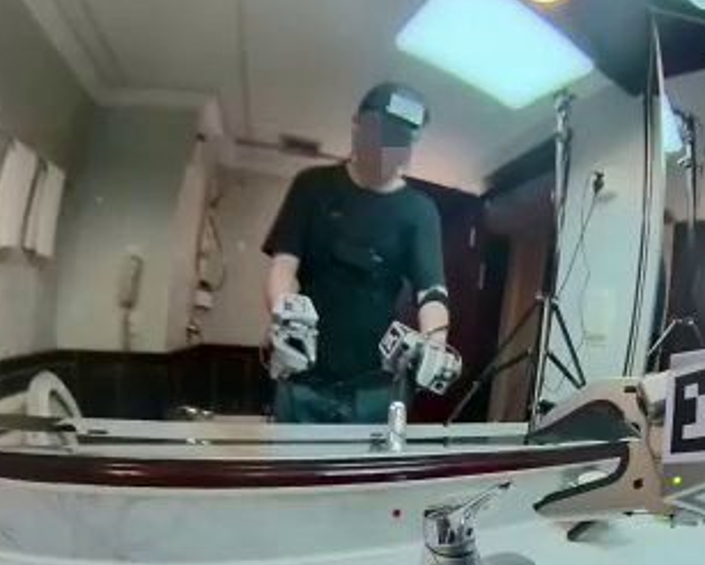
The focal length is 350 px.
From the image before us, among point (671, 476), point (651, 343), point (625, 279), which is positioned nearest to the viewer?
point (671, 476)

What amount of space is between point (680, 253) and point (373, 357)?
926mm

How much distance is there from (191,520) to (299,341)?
446 millimetres

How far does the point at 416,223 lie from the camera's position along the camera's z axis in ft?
3.531

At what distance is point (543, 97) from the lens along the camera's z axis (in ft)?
2.902

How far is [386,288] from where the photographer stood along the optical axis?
1053 millimetres

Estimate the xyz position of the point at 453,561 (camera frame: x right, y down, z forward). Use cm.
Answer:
(8.4, 26.2, 24.7)

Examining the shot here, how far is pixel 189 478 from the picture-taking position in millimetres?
321

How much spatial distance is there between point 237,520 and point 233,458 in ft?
0.236

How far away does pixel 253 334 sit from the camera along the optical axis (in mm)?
2188

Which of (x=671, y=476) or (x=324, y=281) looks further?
(x=324, y=281)

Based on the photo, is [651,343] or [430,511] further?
[651,343]

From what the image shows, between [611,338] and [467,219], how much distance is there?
1378 mm

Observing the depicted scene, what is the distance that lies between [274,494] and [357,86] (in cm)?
181.3

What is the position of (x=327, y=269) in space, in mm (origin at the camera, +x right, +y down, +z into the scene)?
(-71, -36, 1036)

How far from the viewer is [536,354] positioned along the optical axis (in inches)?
26.52

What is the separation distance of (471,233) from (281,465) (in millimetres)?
1985

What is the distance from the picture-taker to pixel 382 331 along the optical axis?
3.396 feet

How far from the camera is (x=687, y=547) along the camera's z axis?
0.249 m

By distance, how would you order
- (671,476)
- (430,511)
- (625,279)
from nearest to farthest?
(671,476) < (430,511) < (625,279)

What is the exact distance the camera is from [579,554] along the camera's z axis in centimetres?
29.6

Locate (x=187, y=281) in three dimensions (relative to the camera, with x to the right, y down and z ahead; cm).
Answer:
(-89.1, -3.7, 194.0)
